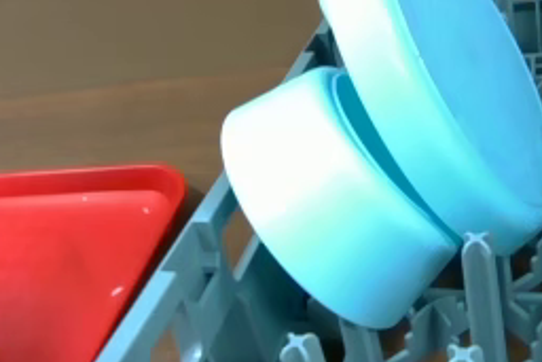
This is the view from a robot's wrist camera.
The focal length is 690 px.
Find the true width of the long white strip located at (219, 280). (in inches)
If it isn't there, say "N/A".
N/A
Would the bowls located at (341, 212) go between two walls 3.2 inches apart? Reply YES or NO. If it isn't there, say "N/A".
YES
